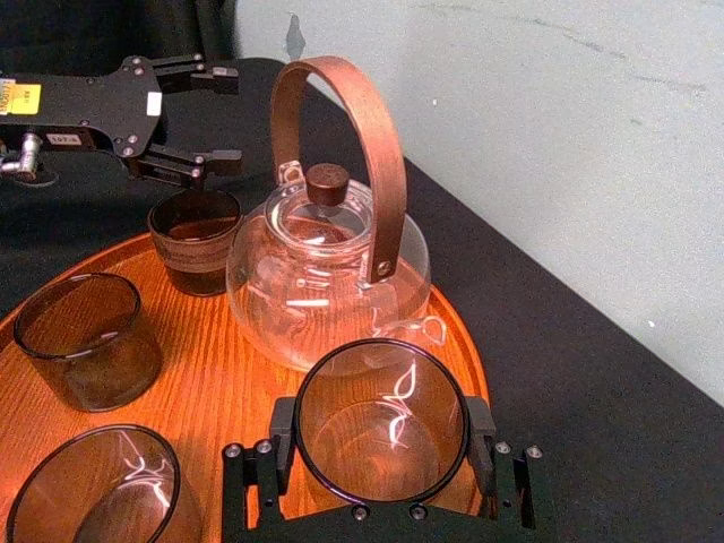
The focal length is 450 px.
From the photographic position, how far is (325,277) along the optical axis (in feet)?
0.865

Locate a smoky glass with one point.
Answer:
(381, 420)

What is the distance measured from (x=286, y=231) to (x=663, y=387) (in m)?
0.287

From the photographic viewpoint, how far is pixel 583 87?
33.0 cm

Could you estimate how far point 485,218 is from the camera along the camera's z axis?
0.462 metres

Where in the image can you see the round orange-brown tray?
(227, 386)

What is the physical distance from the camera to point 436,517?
0.410ft

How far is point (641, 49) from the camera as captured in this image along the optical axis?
0.950ft

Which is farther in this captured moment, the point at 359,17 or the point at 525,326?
the point at 359,17

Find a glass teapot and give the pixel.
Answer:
(329, 273)

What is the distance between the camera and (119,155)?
0.278m

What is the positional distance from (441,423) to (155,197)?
1.283ft

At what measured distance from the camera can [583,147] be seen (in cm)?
34.6

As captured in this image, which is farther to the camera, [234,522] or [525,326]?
[525,326]

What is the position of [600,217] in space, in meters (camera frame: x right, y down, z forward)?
(0.187, -0.048, 0.351)

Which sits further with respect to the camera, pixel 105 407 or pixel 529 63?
pixel 529 63

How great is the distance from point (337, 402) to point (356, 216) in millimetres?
121

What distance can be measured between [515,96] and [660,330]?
22.5 cm

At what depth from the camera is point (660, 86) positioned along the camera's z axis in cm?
28.7

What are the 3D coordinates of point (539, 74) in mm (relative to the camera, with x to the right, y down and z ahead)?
(141, -166, 358)
